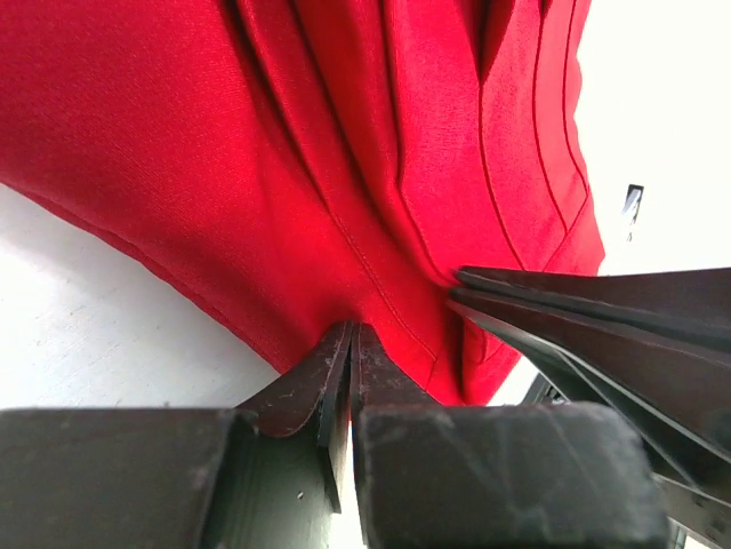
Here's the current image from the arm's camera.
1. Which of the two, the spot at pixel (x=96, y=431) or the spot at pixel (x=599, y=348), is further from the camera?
spot at pixel (x=599, y=348)
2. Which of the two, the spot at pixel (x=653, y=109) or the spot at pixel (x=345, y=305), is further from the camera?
spot at pixel (x=653, y=109)
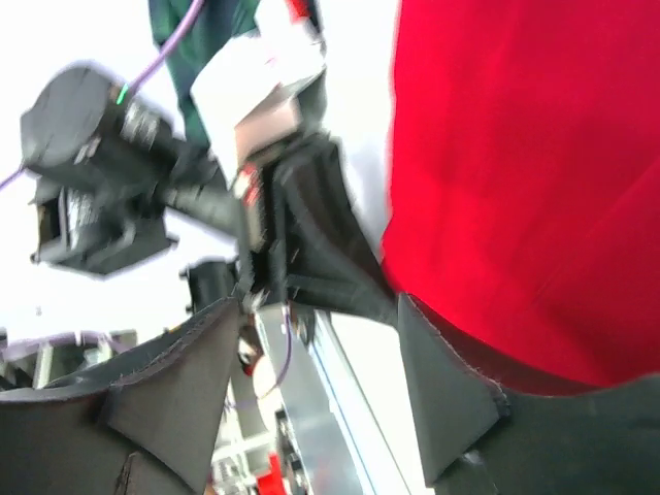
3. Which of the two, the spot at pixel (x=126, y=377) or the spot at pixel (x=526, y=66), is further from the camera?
spot at pixel (x=526, y=66)
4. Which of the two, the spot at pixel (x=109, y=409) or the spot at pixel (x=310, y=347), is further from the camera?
spot at pixel (x=310, y=347)
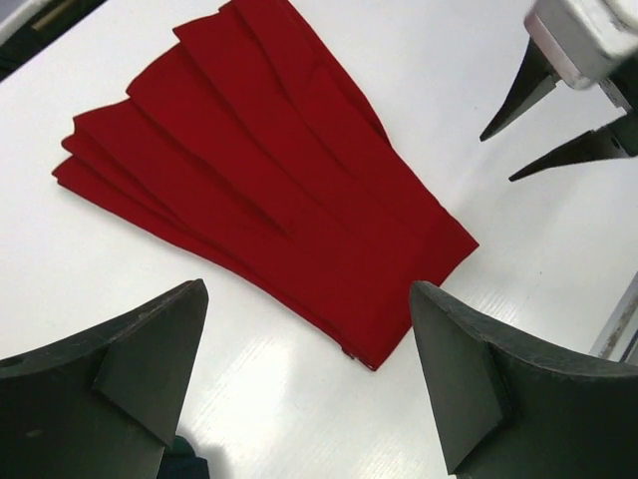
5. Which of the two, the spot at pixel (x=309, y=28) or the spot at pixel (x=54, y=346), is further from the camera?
spot at pixel (x=309, y=28)
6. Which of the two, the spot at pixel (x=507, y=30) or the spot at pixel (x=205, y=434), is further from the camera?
spot at pixel (x=507, y=30)
